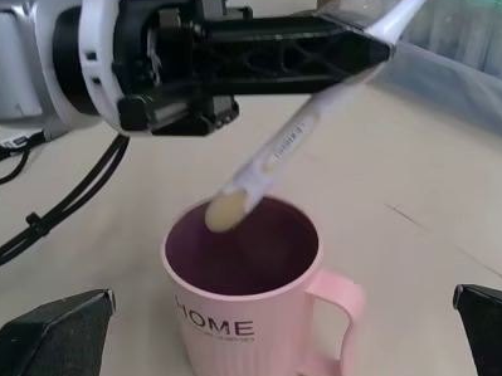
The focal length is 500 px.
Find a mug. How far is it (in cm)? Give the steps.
Position in the image: (254, 352)
Opposite edges: (177, 316), (337, 275)
Apparent size = √((337 − 177)² + (316 − 275)²) = 165 px
Real size ≈ 8.3 cm
Depth = focal length × real size ÷ apparent size = 500 × 8.3 ÷ 165 = 25.2 cm
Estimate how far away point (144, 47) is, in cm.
19.4
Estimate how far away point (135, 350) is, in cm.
32.2
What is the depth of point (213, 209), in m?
0.242
